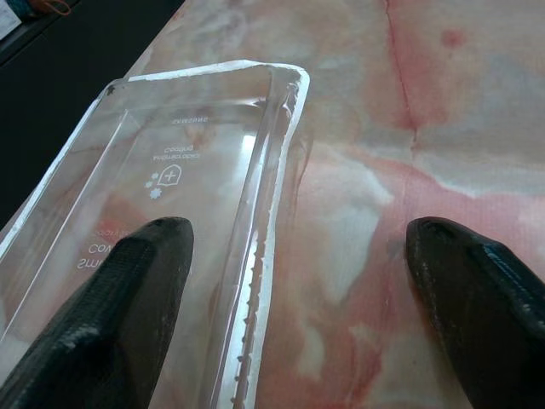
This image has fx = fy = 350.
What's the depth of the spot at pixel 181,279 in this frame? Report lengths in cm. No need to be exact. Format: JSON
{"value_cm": 9}
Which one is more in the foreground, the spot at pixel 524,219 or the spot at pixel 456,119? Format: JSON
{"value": "spot at pixel 524,219"}
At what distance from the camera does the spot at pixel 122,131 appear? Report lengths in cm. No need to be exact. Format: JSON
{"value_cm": 18}
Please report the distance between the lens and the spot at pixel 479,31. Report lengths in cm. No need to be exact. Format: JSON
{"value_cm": 16}
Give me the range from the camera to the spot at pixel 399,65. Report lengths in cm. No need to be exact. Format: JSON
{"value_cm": 16}
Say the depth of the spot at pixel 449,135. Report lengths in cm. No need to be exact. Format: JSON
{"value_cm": 13}
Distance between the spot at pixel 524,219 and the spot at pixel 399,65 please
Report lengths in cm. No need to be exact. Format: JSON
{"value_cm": 9}
